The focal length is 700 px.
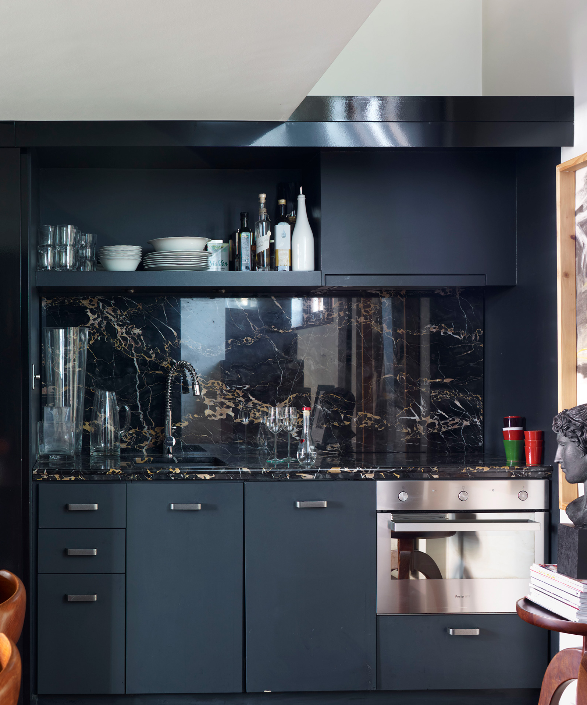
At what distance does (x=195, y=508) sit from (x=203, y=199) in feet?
4.86

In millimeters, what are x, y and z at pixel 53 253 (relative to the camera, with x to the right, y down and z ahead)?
(-1023, -421, 2982)

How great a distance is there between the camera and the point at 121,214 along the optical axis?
3290mm

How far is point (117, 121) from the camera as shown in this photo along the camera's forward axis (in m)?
2.80

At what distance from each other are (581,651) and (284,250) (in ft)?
6.56

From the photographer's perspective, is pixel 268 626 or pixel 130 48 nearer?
pixel 130 48

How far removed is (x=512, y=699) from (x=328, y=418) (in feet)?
4.69

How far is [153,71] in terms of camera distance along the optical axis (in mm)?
2329

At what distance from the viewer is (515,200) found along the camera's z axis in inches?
124

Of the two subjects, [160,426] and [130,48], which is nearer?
[130,48]

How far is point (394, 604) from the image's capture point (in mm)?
2691

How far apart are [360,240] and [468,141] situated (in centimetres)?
59

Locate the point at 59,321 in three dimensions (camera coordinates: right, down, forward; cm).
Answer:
(-110, -14, 326)

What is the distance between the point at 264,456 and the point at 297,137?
4.50 feet

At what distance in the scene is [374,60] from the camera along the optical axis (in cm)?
361

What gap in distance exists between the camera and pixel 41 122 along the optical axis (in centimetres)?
277

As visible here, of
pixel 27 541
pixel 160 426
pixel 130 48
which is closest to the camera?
pixel 130 48

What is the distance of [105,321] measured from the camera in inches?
129

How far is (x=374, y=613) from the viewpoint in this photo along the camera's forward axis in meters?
2.68

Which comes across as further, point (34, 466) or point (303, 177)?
point (303, 177)

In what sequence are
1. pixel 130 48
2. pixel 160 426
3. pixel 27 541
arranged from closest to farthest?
pixel 130 48, pixel 27 541, pixel 160 426

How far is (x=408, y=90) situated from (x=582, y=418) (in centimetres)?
251

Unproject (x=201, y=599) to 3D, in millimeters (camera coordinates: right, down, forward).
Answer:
(-357, 954, 2646)
